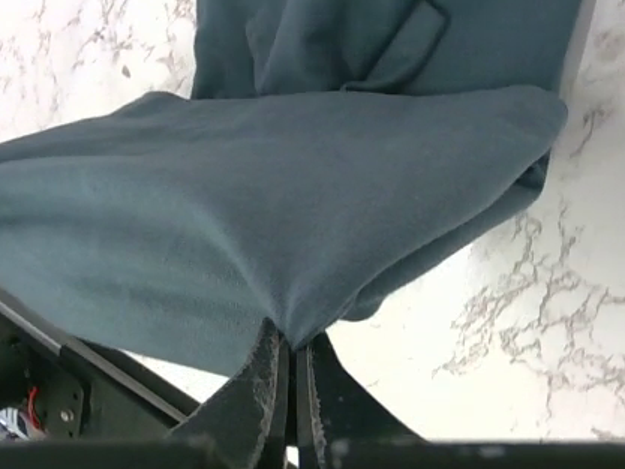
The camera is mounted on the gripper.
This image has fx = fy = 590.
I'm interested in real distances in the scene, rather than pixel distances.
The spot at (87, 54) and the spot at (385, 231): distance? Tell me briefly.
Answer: Best guess: 394 mm.
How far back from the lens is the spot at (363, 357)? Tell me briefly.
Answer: 342 mm.
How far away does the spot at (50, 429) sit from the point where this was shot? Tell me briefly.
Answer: 525 mm from the camera.
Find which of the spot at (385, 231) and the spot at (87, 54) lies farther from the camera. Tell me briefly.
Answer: the spot at (87, 54)
